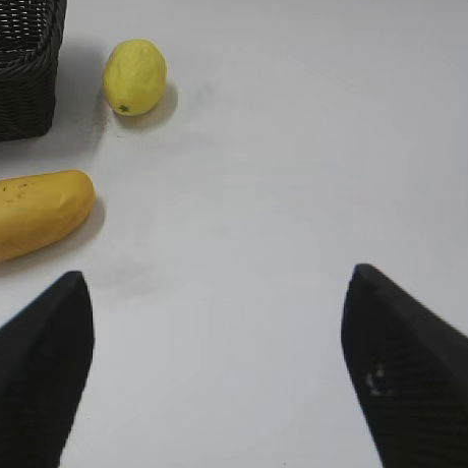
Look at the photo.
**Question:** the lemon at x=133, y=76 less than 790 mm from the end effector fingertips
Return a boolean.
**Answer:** true

